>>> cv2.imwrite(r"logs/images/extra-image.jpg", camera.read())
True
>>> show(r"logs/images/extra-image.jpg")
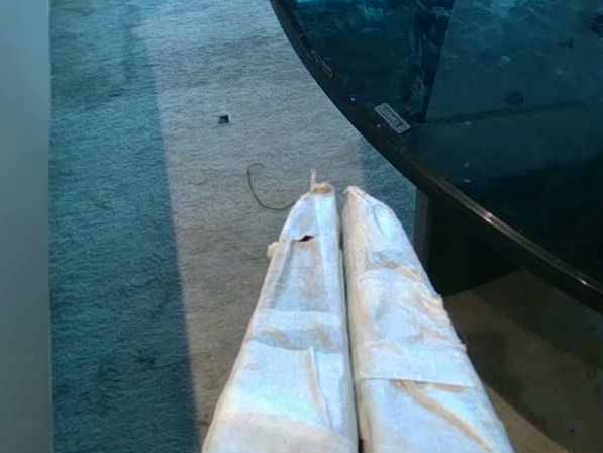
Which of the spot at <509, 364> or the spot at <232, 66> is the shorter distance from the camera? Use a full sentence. Of the spot at <509, 364> and the spot at <232, 66>, the one in front from the camera's view is the spot at <509, 364>.
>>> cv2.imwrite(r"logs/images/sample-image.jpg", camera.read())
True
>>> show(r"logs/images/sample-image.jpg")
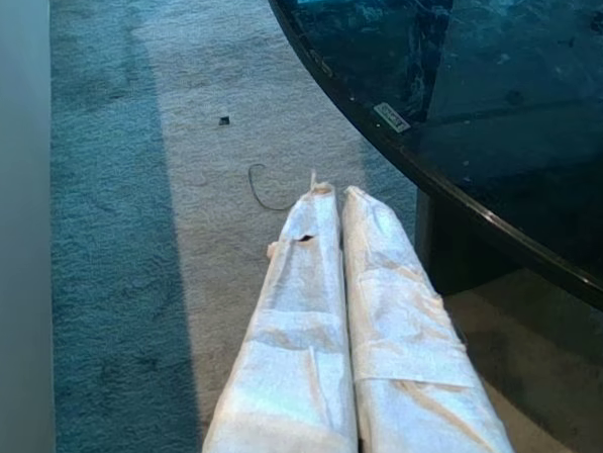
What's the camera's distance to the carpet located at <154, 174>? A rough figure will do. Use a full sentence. The camera sees the carpet located at <154, 174> at a depth of 94 cm.
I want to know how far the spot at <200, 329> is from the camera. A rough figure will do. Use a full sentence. In camera coordinates, the spot at <200, 329> has a depth of 80 cm.
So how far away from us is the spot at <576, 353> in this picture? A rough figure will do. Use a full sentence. The spot at <576, 353> has a depth from the camera of 79 cm.
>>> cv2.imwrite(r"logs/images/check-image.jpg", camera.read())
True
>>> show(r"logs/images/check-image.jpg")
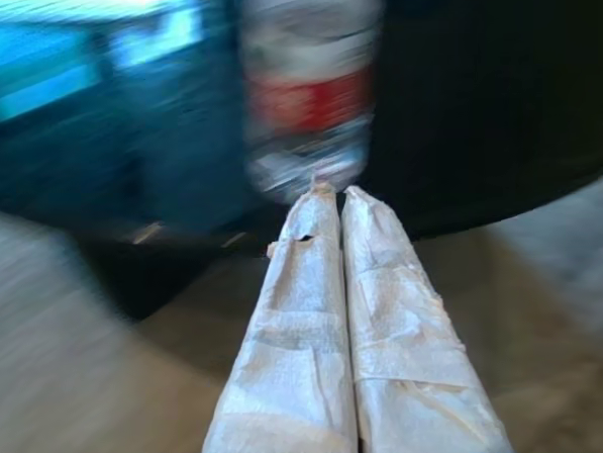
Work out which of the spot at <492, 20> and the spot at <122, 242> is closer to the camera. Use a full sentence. Between the spot at <492, 20> and the spot at <122, 242>, the lens is nearest to the spot at <122, 242>.
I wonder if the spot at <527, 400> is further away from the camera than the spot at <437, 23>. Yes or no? yes
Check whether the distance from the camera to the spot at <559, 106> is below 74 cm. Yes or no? yes
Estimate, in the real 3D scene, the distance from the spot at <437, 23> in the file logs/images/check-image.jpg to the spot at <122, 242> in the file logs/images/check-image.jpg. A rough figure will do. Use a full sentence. The direct distance between the spot at <437, 23> in the file logs/images/check-image.jpg and the spot at <122, 242> in the file logs/images/check-image.jpg works out to 34 cm.
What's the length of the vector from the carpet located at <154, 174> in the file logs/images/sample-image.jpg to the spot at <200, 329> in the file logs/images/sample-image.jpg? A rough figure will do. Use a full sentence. Measured point to point, the carpet located at <154, 174> in the file logs/images/sample-image.jpg and the spot at <200, 329> in the file logs/images/sample-image.jpg are 26 cm apart.
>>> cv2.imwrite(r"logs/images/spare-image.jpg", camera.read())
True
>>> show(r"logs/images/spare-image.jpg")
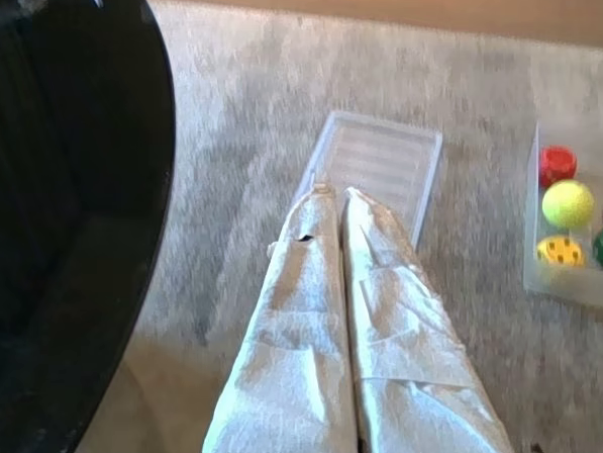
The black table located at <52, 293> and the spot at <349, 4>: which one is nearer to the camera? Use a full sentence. Between the black table located at <52, 293> and the spot at <349, 4>, the one closer to the camera is the black table located at <52, 293>.
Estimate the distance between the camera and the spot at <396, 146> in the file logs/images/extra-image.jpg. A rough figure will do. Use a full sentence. The range from the camera to the spot at <396, 146> in the file logs/images/extra-image.jpg is 39 cm.
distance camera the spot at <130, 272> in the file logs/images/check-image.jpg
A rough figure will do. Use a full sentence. The camera sees the spot at <130, 272> in the file logs/images/check-image.jpg at a depth of 79 cm.
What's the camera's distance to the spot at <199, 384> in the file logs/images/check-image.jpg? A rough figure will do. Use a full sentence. The photo places the spot at <199, 384> in the file logs/images/check-image.jpg at a depth of 81 cm.
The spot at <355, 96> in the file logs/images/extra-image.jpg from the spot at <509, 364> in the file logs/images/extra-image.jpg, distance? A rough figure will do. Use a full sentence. The vector from the spot at <355, 96> in the file logs/images/extra-image.jpg to the spot at <509, 364> in the file logs/images/extra-image.jpg has a length of 49 cm.
